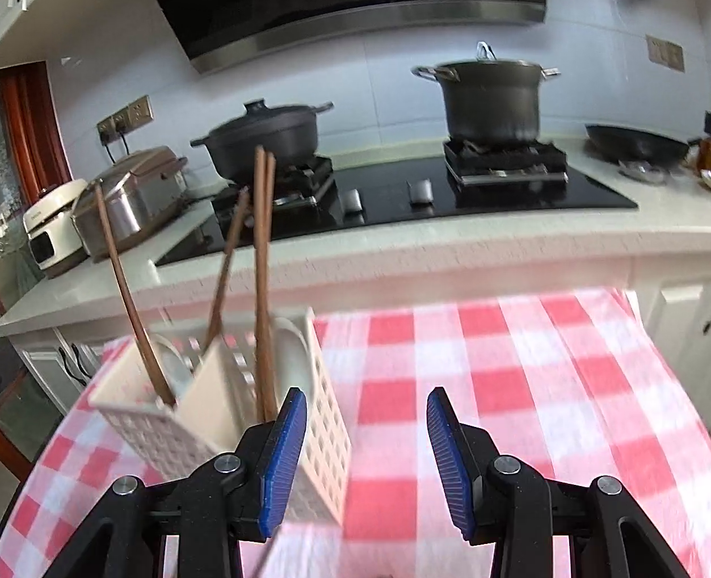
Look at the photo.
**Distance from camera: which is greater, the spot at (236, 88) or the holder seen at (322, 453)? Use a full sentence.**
Between the spot at (236, 88) and the holder seen at (322, 453), the object deeper in the scene is the spot at (236, 88).

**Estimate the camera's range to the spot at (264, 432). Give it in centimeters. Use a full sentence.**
Measured from the camera, the spot at (264, 432) is 9.1 cm away.

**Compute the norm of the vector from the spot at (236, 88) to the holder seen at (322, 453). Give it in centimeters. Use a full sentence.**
distance from the spot at (236, 88) to the holder seen at (322, 453) is roughly 98.9 cm

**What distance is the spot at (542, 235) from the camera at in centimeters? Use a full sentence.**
From the viewpoint of this photo, the spot at (542, 235) is 37.4 cm away.

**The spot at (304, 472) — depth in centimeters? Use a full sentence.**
The estimated depth of the spot at (304, 472) from the camera is 17.6 cm.

